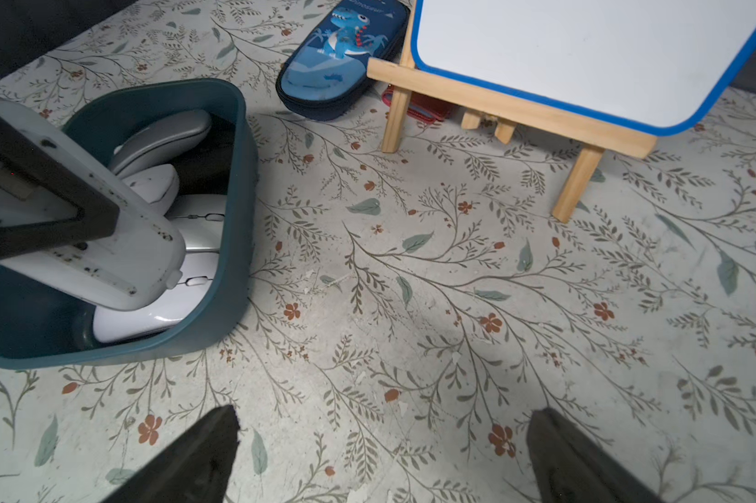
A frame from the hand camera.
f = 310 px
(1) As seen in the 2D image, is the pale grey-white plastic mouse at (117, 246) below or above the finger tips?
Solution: The pale grey-white plastic mouse at (117, 246) appears above the finger tips in the 2D image.
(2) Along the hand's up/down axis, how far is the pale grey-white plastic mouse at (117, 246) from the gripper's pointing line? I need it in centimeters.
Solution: You need 1.8 cm up.
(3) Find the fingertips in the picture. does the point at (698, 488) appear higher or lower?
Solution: In the picture, the point at (698, 488) appears lower than the fingertips.
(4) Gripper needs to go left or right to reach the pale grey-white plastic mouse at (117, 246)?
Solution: For the pale grey-white plastic mouse at (117, 246), it's left.
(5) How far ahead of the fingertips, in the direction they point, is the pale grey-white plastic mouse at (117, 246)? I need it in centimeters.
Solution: Around 7.9 cm to go.
